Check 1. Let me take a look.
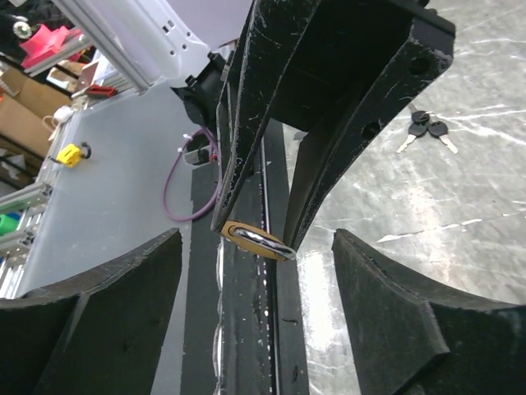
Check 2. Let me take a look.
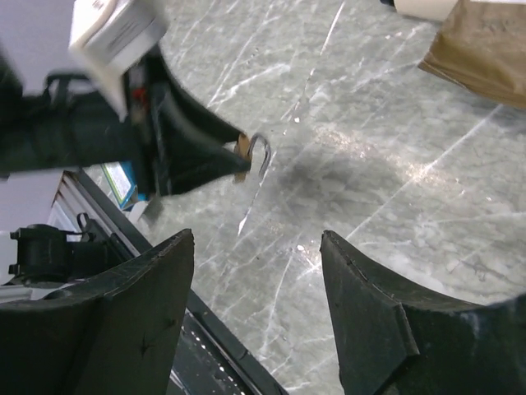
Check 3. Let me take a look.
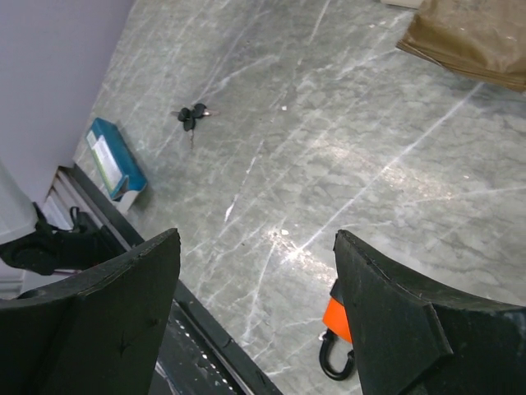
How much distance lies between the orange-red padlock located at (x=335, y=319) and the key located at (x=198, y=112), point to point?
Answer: 333 mm
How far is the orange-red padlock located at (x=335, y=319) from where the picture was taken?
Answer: 269 mm
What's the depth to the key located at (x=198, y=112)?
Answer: 462 mm
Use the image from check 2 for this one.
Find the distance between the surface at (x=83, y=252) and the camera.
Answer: 523 mm
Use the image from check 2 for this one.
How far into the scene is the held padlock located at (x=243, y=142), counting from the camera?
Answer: 316 mm
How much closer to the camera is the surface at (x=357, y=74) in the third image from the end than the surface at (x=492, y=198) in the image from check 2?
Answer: 96 mm
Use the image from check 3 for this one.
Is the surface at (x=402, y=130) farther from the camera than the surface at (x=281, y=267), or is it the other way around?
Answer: the surface at (x=281, y=267)
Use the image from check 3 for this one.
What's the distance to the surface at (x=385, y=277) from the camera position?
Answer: 89 mm
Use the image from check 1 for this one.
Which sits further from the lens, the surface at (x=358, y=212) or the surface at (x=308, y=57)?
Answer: the surface at (x=358, y=212)
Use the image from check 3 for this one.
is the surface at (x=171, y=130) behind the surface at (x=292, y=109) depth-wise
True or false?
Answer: true
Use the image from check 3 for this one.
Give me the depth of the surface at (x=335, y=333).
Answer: 268 mm
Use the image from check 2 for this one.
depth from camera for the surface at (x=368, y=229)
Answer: 299 mm
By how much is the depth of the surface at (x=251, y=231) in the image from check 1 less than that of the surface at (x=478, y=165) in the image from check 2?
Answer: 87 mm
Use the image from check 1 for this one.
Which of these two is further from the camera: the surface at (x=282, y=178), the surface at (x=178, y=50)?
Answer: the surface at (x=282, y=178)
